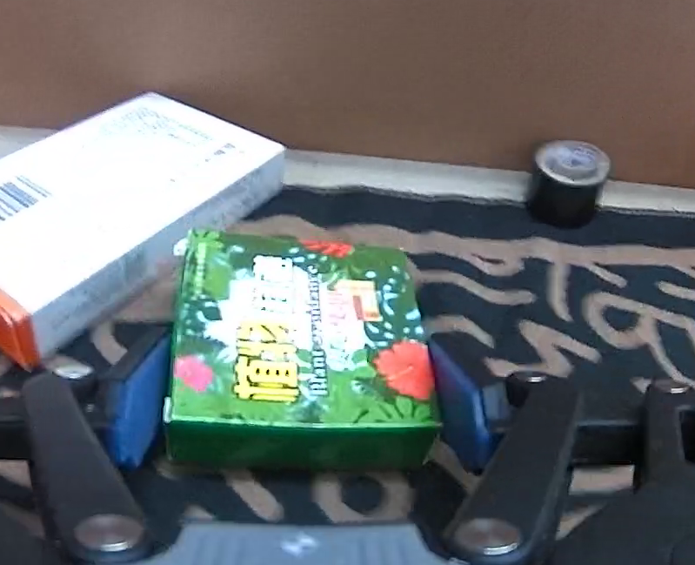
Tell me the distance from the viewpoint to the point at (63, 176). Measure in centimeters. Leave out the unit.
19.3
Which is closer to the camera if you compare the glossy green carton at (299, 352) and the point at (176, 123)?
glossy green carton at (299, 352)
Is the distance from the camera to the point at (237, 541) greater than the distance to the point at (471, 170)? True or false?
False.
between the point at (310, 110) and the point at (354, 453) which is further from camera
point at (310, 110)
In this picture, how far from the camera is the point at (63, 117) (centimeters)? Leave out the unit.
25.0
